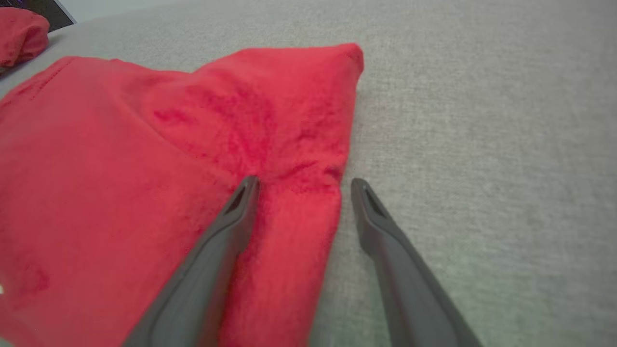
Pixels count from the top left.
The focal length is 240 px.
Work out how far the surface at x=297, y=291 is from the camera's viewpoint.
The scene depth at the surface at x=297, y=291 is 7.8 cm.
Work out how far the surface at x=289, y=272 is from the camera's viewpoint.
As far as I can tell, the surface at x=289, y=272 is 8.2 cm from the camera.
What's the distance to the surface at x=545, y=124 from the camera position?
The distance from the camera to the surface at x=545, y=124 is 10.5 cm.
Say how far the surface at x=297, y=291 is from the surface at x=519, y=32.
The straight-line distance between the surface at x=297, y=291 and the surface at x=519, y=32 is 20.5 cm.
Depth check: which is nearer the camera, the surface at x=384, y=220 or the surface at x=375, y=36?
Between the surface at x=384, y=220 and the surface at x=375, y=36, the one closer to the camera is the surface at x=384, y=220.
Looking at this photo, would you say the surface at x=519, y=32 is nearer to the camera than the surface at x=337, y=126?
no
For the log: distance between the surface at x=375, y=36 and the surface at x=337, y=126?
The segment joining the surface at x=375, y=36 and the surface at x=337, y=126 has a length of 10.4 cm.
